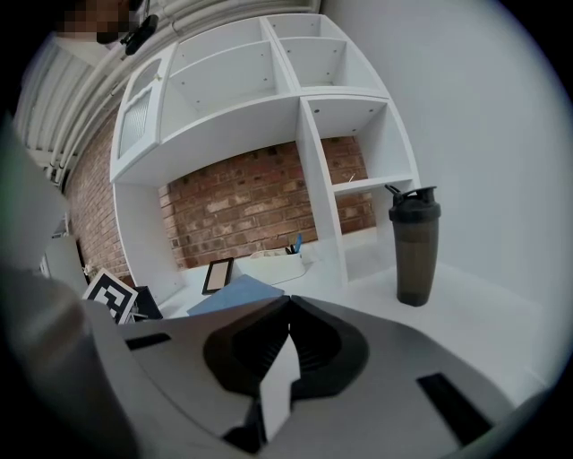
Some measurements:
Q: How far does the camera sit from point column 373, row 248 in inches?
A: 18.7
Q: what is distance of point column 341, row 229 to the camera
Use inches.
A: 24.0
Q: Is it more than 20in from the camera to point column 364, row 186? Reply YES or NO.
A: NO
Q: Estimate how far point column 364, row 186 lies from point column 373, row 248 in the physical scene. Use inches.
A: 11.2
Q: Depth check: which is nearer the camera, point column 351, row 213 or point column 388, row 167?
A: point column 388, row 167
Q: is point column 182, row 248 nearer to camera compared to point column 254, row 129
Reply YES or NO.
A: NO
